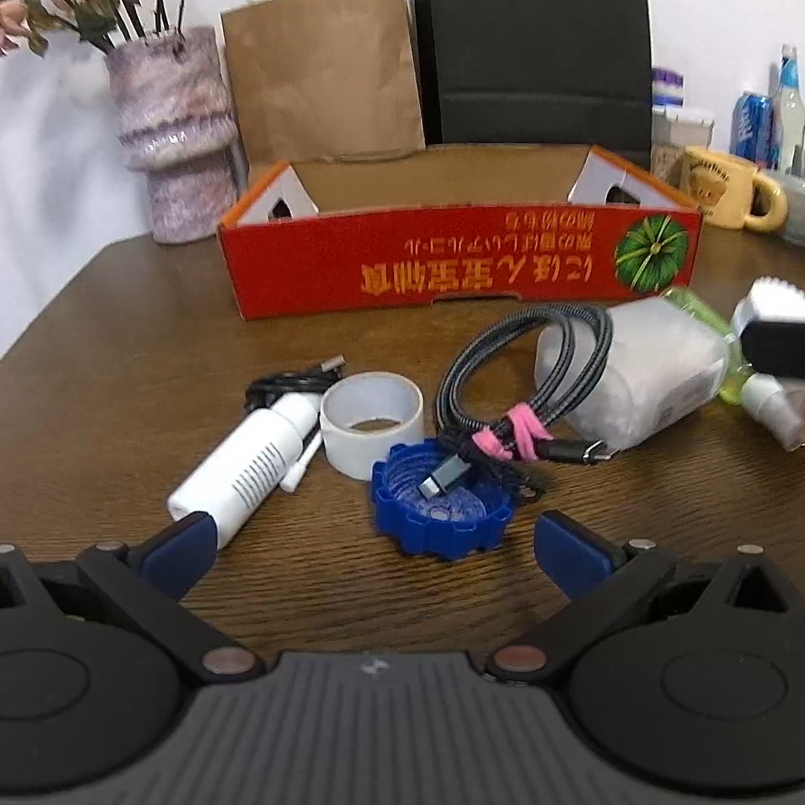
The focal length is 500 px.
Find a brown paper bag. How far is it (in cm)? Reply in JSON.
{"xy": [321, 72], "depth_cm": 46.3}
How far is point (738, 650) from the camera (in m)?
0.05
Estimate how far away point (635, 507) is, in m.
0.18
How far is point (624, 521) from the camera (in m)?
0.18
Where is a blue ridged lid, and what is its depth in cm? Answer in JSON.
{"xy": [463, 520], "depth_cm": 16.1}
